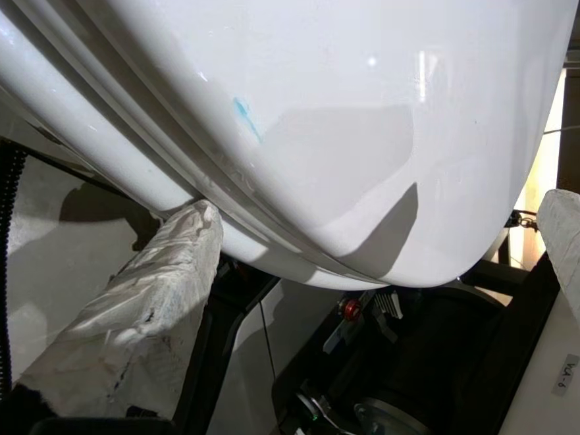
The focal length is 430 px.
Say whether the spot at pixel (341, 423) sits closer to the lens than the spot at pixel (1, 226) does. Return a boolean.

false

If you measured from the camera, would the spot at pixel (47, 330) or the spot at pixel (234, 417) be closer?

spot at pixel (234, 417)

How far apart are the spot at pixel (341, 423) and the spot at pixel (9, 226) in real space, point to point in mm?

458

